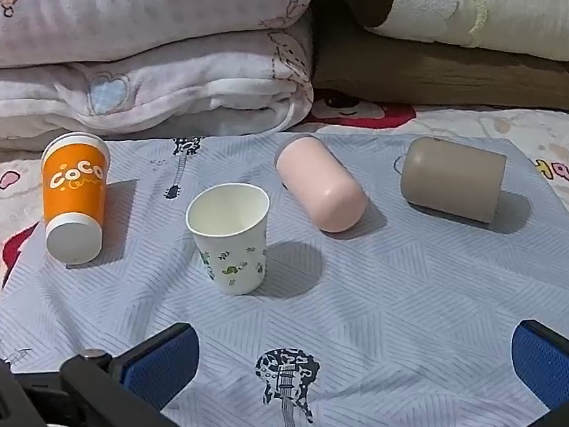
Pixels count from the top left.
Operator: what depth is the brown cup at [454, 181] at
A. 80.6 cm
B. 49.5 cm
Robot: B
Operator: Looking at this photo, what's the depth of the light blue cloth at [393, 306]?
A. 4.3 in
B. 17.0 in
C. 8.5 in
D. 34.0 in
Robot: B
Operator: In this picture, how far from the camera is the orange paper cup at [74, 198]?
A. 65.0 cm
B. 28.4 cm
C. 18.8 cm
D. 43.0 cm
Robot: D
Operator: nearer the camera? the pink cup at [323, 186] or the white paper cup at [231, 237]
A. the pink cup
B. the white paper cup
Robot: B
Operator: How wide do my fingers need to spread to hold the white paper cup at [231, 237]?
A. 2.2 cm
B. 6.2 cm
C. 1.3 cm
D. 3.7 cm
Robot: B
